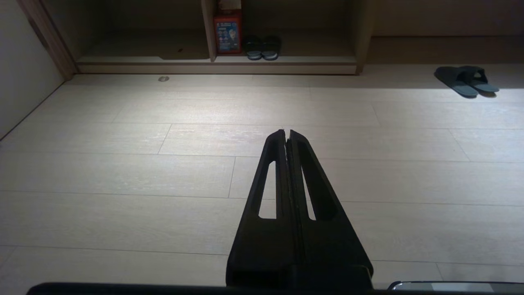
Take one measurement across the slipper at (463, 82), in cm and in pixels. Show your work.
Actual size ≈ 23.4 cm
Opposite edges: (441, 66), (478, 92)
Size in the image = √((478 − 441)² + (92 − 66)²) = 45 px
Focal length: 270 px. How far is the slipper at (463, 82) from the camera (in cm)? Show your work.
Distance = focal length × actual size / size in the image = 270 × 23.4 / 45 = 140.4 cm
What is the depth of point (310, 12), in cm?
172.2
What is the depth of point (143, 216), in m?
0.868
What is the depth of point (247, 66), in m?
1.469
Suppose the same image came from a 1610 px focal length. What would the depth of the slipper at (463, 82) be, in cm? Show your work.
Distance = focal length × actual size / size in the image = 1610 × 23.4 / 45 = 837.2 cm
